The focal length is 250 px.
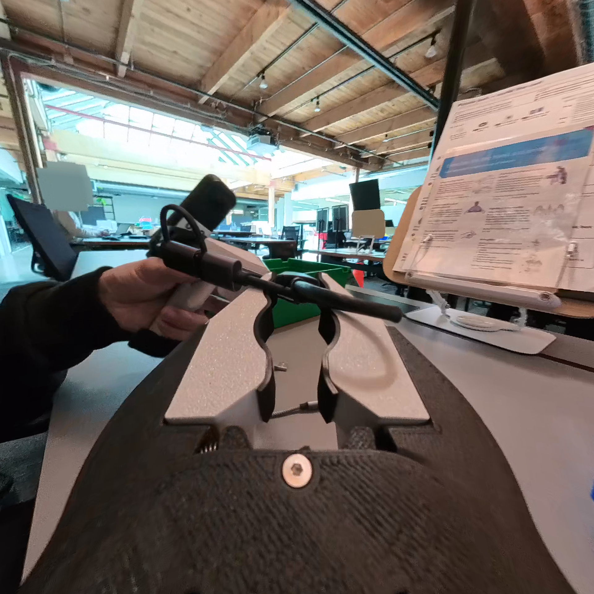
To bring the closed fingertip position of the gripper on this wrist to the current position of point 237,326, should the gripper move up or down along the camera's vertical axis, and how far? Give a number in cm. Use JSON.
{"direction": "down", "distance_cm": 2.5}

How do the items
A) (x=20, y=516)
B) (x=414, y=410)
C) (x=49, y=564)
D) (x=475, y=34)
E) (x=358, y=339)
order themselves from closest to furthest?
(x=49, y=564) < (x=414, y=410) < (x=358, y=339) < (x=20, y=516) < (x=475, y=34)

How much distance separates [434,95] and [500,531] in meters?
6.12

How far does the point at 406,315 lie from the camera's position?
56.1 cm

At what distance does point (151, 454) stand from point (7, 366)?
0.29m

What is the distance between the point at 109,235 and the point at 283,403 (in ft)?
12.61

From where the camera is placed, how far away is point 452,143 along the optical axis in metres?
0.54

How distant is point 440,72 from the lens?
3737mm

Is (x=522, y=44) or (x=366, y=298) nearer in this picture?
(x=366, y=298)

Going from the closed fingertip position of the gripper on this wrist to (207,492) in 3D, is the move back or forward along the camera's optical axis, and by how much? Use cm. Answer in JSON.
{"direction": "back", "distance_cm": 10.6}

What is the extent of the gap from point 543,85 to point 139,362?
84.7 centimetres

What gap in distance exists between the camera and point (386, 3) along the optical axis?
2.84 meters

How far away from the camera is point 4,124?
4.47m

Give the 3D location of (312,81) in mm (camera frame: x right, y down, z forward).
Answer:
(253, -3499, 4041)

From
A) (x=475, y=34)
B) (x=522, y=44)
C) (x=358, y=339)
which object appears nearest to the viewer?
(x=358, y=339)

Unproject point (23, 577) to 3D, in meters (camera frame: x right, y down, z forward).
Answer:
(-0.142, 0.145, 0.129)

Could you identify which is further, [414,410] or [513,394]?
[513,394]

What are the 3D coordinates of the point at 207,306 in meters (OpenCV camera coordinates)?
(-0.084, 0.009, 0.236)

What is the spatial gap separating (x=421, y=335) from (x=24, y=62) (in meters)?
5.90

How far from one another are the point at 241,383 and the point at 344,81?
569.6cm

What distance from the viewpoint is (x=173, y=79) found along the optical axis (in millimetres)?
4373

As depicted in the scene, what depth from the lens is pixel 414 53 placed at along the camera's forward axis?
359.6 centimetres

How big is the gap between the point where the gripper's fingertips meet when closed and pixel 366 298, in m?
0.59

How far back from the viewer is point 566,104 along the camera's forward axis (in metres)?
0.43

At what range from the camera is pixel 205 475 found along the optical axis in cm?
4.9

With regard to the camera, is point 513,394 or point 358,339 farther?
point 513,394

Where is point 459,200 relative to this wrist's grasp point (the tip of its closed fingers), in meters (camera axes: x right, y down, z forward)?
(0.314, -0.171, 0.327)
